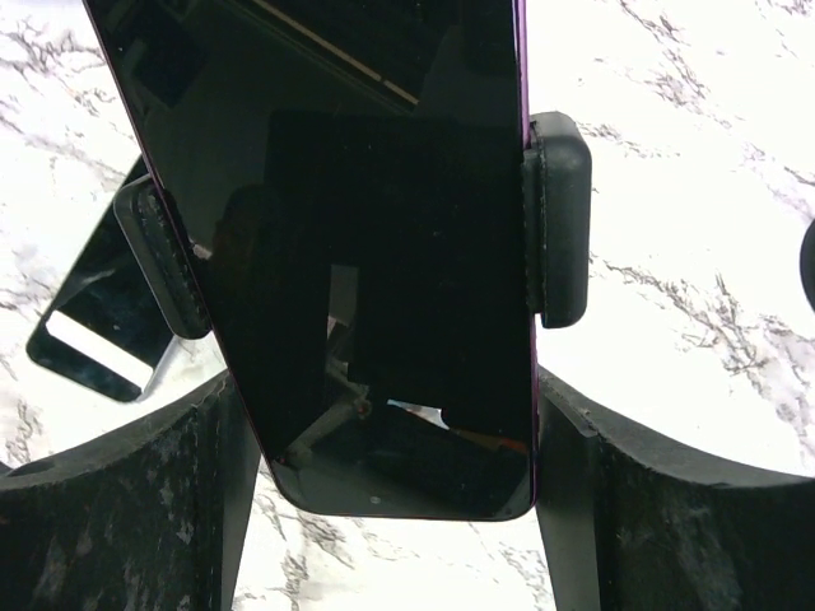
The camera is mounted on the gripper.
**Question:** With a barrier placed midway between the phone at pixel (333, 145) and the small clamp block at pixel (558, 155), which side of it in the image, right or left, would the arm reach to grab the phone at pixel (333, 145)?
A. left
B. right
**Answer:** A. left

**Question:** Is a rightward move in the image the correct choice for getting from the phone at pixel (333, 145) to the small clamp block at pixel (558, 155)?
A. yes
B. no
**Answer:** A. yes

